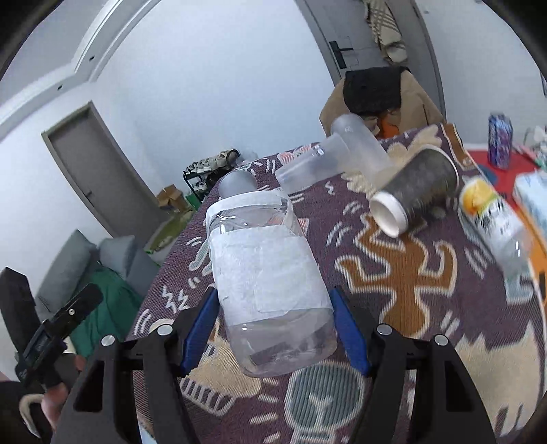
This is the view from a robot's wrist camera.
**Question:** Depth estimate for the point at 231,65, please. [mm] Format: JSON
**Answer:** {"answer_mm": 1272}

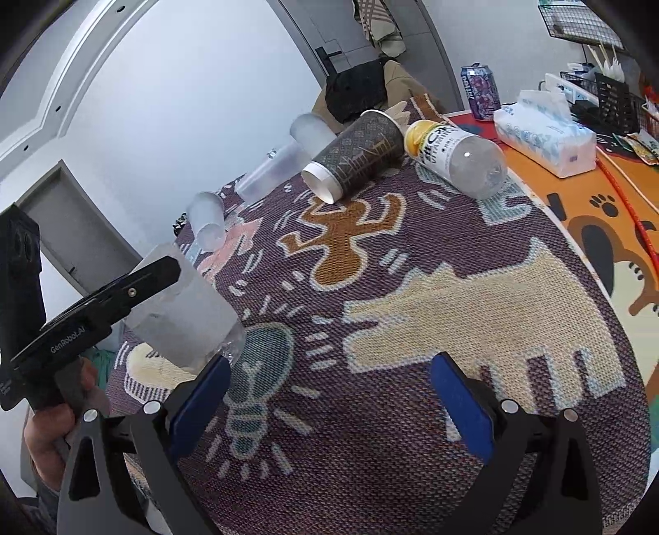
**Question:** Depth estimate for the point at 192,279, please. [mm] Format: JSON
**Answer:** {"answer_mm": 170}

